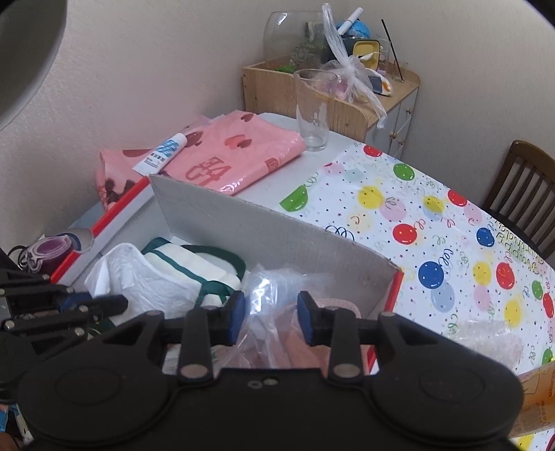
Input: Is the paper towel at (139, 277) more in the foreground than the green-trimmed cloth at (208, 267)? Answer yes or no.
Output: yes
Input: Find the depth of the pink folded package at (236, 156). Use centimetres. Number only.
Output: 43.9
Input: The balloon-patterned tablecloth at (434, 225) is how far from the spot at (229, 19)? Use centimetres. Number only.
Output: 62.7
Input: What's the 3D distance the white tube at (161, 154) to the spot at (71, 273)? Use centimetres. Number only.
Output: 31.3
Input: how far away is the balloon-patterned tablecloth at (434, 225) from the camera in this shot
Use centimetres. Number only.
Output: 34.7
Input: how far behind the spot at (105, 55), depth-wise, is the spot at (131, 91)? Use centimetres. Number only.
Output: 9.1
